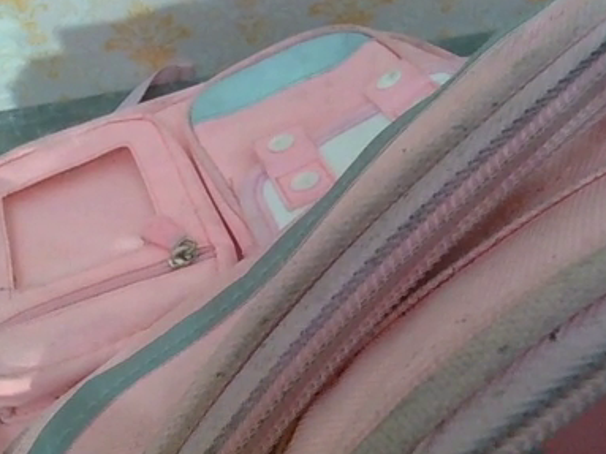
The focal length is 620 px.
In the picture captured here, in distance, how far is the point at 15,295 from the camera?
9.42 inches

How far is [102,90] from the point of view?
0.468 m

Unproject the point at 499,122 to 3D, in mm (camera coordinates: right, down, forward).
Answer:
(23, -12, 74)

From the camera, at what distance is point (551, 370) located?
0.060 m

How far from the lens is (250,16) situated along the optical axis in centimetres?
44.3

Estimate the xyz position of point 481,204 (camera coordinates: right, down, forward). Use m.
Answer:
(0.021, -0.002, 0.074)

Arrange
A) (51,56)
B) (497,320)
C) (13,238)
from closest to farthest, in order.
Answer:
1. (497,320)
2. (13,238)
3. (51,56)

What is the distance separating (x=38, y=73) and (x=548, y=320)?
0.455 metres

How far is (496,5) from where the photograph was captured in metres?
0.469

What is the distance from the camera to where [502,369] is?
0.061 m

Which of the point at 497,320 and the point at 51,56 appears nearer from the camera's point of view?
the point at 497,320

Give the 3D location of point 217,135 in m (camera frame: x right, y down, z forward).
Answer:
(-0.039, -0.041, 0.286)

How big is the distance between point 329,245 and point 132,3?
15.48 inches

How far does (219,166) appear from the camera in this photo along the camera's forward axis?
275 mm

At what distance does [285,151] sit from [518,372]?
22.0cm

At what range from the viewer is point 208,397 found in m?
0.076

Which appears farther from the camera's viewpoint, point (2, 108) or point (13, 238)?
point (2, 108)

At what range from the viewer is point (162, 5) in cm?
42.5

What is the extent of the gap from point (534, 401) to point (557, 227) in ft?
0.065

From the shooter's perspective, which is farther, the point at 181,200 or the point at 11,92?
the point at 11,92

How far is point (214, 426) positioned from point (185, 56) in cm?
41.7

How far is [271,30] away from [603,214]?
415mm

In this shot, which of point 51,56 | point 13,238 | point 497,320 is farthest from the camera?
point 51,56
